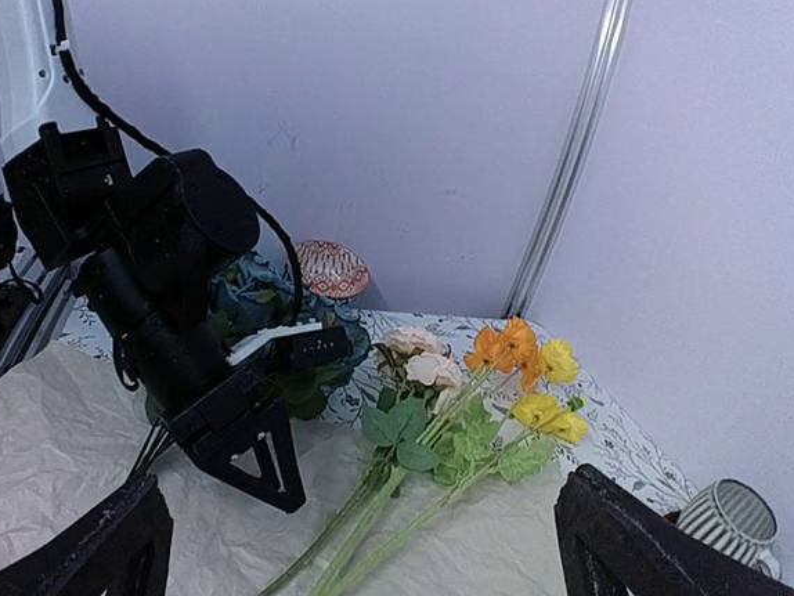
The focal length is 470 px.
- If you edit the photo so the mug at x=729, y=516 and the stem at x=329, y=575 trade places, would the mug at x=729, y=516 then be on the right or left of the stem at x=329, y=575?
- left
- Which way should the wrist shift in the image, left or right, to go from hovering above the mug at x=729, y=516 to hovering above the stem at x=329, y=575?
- left
